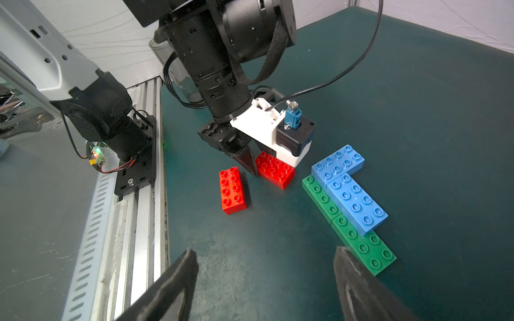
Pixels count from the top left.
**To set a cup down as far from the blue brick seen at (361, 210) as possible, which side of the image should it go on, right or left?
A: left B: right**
A

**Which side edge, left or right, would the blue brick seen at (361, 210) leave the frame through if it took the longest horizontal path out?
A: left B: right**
A

